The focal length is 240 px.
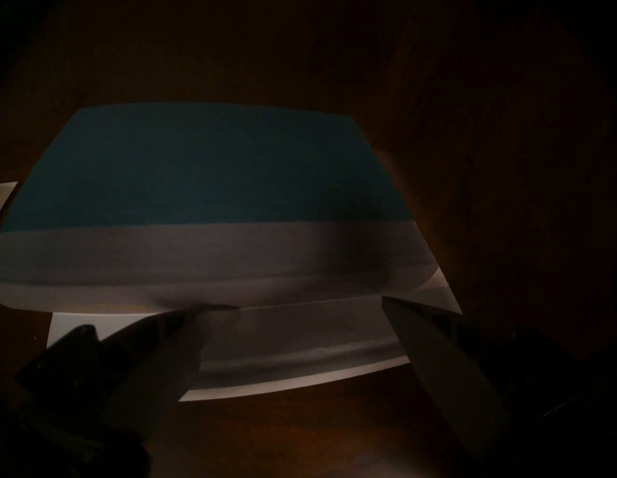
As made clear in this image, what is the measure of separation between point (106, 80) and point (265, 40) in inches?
5.05

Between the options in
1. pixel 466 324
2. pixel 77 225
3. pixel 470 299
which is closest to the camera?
pixel 466 324

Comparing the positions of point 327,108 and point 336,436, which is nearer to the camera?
point 336,436

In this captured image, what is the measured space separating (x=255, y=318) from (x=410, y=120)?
19.2 cm

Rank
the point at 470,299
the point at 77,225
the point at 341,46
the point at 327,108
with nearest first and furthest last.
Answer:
the point at 77,225 → the point at 470,299 → the point at 341,46 → the point at 327,108

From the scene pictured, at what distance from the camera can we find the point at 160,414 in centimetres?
6.0

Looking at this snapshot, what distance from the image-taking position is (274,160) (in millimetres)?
144

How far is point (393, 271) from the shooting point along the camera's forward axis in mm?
116

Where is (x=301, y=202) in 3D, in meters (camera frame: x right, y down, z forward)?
(-0.002, -0.019, 0.129)

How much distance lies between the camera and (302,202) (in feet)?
0.425

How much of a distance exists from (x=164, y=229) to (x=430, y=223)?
0.554 feet

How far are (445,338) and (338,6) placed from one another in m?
0.207

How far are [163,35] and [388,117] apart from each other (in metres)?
0.196

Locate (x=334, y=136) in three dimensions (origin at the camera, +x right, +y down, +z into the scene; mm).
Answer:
(23, -77, 176)

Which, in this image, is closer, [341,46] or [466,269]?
[466,269]

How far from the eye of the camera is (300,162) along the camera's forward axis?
0.487 ft

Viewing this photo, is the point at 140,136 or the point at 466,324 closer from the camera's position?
the point at 466,324

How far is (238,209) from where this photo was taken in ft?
0.390

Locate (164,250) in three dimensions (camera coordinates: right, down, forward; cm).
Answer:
(-6.0, 0.6, 9.7)

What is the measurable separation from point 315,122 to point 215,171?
0.098 m

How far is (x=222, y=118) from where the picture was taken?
0.161 m

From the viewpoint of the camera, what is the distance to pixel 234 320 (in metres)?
0.113

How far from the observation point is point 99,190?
10.4 centimetres
